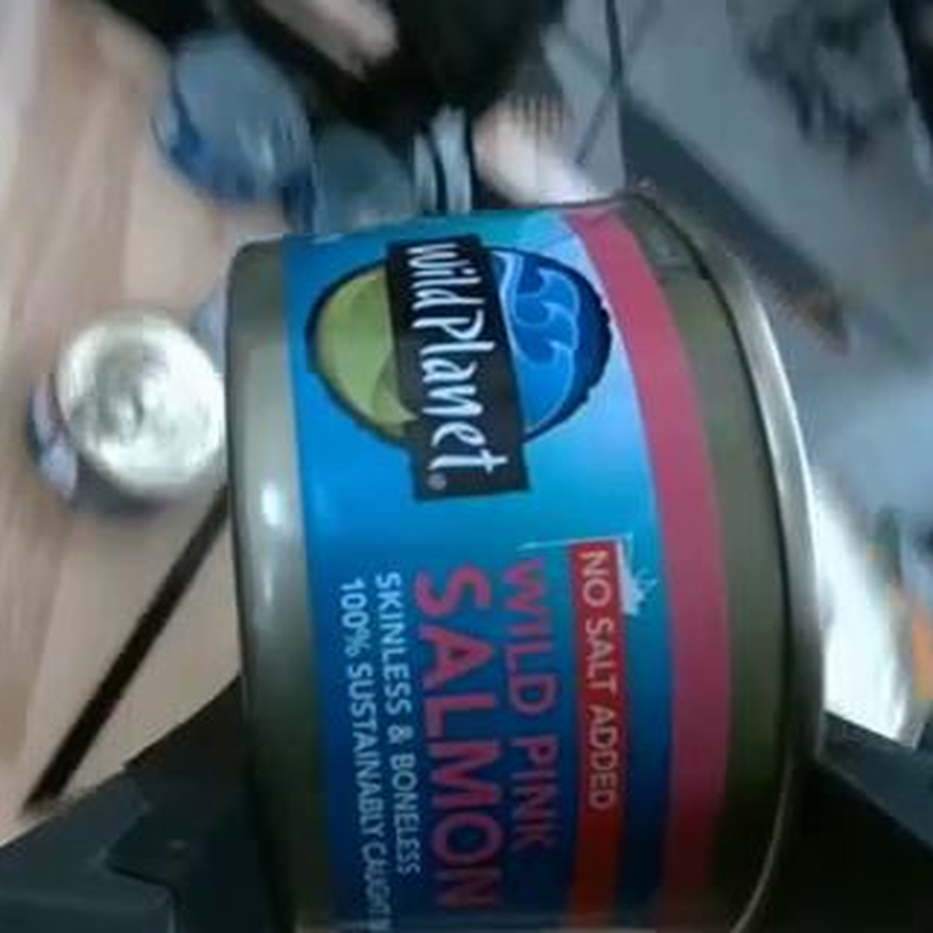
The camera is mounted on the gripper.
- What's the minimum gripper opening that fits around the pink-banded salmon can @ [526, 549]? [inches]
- 1.8 inches
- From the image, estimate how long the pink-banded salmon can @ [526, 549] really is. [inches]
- 2.6 inches
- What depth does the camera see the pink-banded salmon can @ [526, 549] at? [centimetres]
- 7.4 centimetres
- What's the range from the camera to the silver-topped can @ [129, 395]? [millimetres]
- 402 millimetres
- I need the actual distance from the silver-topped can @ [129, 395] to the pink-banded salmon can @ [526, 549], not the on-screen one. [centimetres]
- 35.8 centimetres
